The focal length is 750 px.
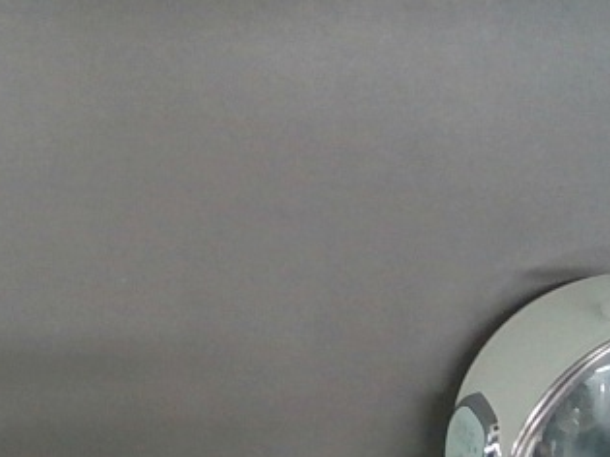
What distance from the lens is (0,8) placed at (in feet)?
1.732

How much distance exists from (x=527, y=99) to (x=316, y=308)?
21.5cm

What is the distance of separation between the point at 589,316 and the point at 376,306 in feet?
0.495

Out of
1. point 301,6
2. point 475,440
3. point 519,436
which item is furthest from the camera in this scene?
point 301,6

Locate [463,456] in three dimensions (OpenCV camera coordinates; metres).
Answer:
(0.108, 0.157, 0.513)

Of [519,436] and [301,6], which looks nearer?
[519,436]

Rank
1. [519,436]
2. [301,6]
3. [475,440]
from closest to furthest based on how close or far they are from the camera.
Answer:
1. [519,436]
2. [475,440]
3. [301,6]

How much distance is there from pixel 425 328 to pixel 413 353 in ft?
0.070

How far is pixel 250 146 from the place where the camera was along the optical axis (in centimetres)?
55.2

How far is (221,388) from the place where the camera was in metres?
0.571

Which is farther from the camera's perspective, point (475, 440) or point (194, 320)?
point (194, 320)

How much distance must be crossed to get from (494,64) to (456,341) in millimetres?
205

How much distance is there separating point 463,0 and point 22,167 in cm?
33.8

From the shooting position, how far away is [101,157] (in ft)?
1.786

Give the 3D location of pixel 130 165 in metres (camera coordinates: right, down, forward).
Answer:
(-0.128, -0.045, 0.547)

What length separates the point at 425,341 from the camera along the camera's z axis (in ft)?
1.899

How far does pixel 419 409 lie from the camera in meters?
0.585

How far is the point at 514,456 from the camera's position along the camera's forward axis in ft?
1.520

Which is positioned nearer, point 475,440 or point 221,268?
point 475,440

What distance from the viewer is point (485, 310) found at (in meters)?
0.579

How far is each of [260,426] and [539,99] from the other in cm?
32.0

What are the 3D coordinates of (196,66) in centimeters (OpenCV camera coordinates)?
(-7.9, -11.5, 54.3)

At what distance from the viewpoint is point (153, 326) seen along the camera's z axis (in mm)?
561
